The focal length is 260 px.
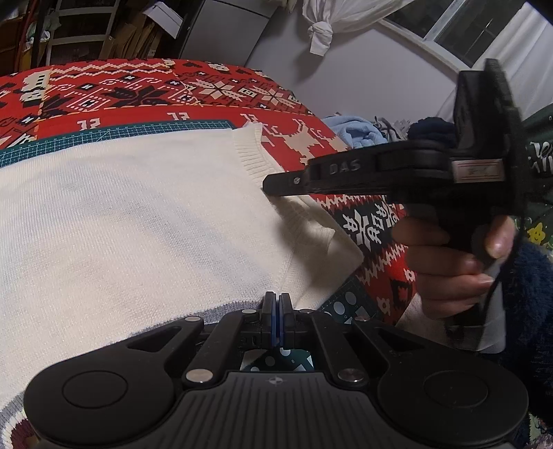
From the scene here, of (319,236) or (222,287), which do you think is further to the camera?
(319,236)

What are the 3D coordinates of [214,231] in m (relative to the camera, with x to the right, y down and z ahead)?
(-0.044, -0.007, 0.176)

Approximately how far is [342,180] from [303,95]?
1.520 m

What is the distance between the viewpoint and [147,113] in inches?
9.87

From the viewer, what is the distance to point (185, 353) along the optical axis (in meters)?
0.074

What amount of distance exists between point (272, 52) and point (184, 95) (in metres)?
1.528

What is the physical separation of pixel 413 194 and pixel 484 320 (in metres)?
0.102

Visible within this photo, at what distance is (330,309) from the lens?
0.203 metres

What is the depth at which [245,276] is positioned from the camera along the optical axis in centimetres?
16.9

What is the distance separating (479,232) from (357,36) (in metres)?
1.441

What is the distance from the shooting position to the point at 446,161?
0.106 m

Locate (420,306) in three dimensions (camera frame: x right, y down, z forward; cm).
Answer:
(17.5, 8.0, 27.2)

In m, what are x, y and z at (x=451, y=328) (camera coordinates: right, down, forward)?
(0.128, 0.064, 0.149)

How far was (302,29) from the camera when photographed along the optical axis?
3.927 feet

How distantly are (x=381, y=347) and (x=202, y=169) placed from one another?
19.0 centimetres

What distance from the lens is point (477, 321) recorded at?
131 mm

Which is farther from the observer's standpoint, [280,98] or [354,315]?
[280,98]

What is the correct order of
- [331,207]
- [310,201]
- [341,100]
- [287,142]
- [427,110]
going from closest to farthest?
1. [310,201]
2. [331,207]
3. [287,142]
4. [427,110]
5. [341,100]

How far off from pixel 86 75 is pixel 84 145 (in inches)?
9.12

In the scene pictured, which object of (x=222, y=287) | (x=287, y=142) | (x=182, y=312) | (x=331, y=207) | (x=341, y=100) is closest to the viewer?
(x=182, y=312)

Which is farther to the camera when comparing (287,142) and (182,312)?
(287,142)

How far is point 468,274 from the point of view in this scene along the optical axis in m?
0.129

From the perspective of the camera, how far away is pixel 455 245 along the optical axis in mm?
135
